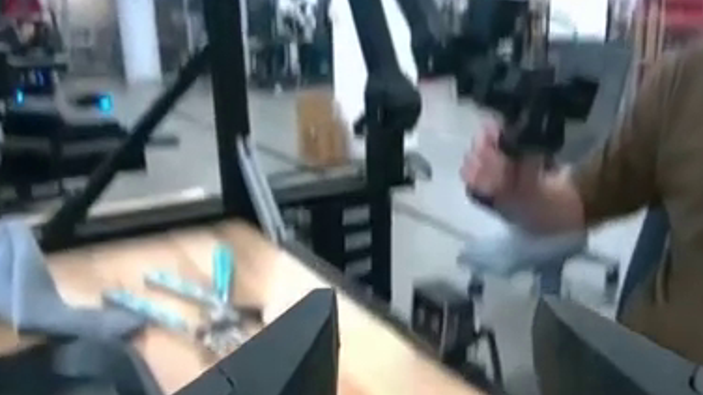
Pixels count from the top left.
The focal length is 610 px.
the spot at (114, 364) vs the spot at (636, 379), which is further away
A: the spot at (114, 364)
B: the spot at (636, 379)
A
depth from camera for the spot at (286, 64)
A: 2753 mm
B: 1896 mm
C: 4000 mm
C
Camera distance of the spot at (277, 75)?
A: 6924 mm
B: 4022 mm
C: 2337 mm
B
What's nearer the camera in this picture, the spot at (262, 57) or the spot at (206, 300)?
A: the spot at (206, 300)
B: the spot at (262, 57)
A
